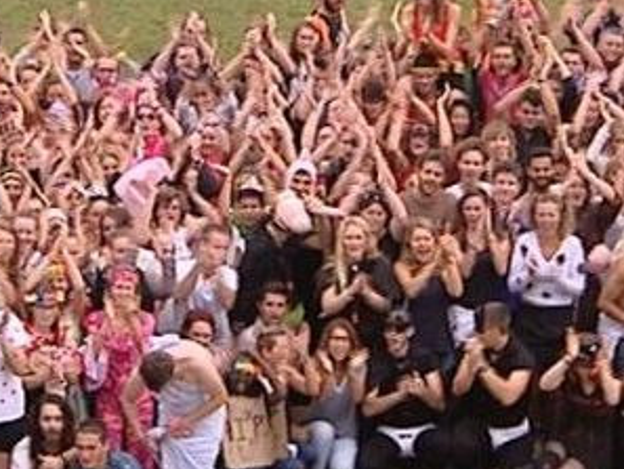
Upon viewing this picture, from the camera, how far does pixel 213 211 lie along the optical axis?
12095mm

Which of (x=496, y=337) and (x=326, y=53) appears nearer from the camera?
(x=496, y=337)

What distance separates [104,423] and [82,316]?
0.71 metres

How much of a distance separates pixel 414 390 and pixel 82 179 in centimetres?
261

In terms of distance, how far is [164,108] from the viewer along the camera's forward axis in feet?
44.9

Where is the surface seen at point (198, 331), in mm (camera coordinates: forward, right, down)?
(10727, -608, 518)

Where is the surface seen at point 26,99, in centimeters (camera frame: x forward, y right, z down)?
(1355, -194, -91)

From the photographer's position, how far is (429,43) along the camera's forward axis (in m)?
14.6

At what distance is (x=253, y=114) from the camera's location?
44.3ft

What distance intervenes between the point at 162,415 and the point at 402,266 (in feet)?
5.96

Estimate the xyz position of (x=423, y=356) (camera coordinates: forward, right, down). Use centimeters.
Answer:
(1151, 64, 70)

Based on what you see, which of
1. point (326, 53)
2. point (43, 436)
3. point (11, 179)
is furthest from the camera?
point (326, 53)

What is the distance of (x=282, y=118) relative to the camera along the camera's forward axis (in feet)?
43.8

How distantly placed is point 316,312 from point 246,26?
10.3 metres

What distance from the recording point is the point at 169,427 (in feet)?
34.8

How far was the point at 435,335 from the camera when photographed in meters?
11.5

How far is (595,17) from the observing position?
14.9 metres

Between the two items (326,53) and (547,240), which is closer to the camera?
(547,240)

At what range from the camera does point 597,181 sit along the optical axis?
12340 millimetres

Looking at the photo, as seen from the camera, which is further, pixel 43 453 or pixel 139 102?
pixel 139 102

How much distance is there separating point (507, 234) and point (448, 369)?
0.89 m

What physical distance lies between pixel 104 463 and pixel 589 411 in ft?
9.70

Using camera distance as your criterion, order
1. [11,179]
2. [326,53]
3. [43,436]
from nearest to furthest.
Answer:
1. [43,436]
2. [11,179]
3. [326,53]
